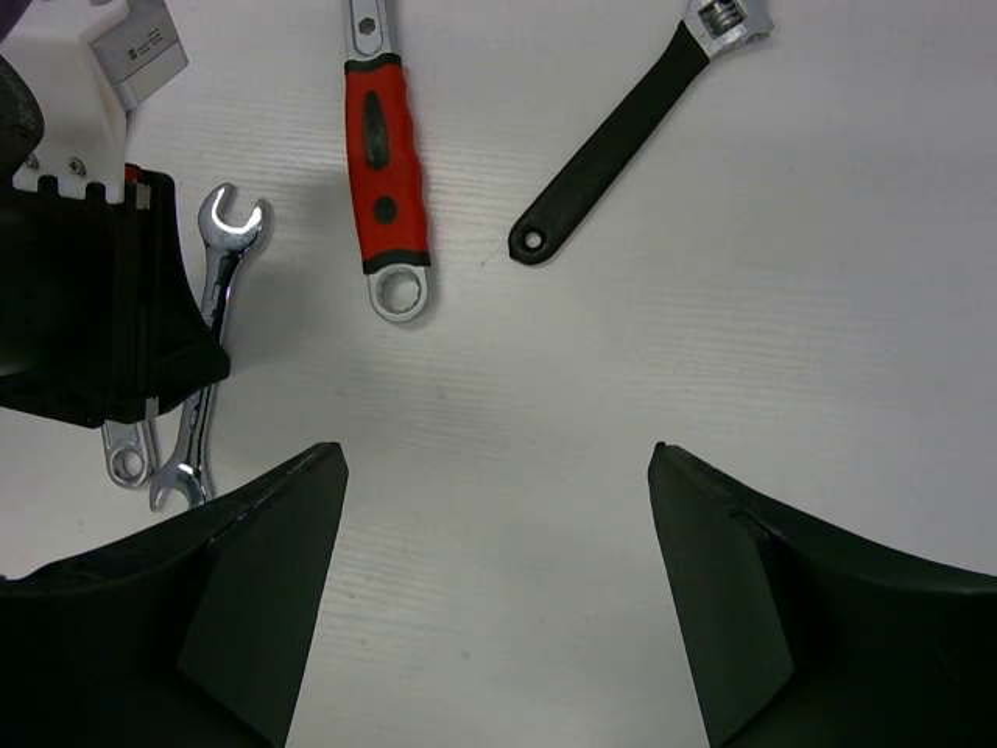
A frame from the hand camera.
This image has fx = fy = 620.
From which side should air be blown at the chrome open-end wrench at (184, 476) to move it toward the photo's middle, right or left?
=> left
If the chrome open-end wrench at (184, 476) were turned to face toward the red-handled adjustable wrench at (382, 159), which way would it face in the image, right or left?
=> right
Would a leftward sideways sweep of the gripper, in the camera's view, be the direction that could clip the red-handled adjustable wrench at (382, 159)?
=> yes
